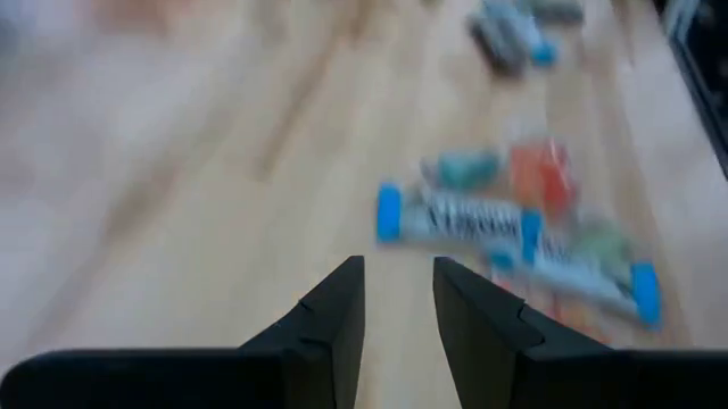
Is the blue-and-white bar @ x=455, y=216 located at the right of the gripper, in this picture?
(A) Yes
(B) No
A

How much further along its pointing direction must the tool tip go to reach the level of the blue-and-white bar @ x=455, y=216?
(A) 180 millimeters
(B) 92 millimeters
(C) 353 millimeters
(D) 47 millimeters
B

